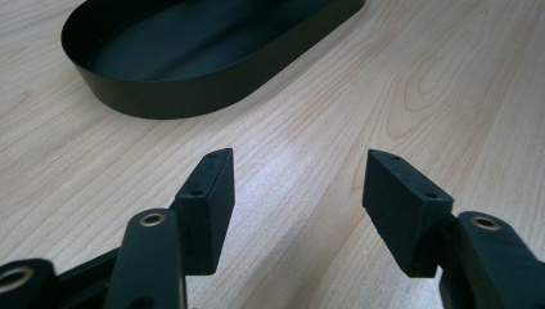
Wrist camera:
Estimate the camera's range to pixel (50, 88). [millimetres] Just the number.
198
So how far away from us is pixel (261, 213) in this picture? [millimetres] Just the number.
142
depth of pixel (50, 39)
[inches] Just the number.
9.3
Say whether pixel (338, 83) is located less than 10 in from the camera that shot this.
Yes
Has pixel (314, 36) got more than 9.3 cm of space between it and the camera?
Yes
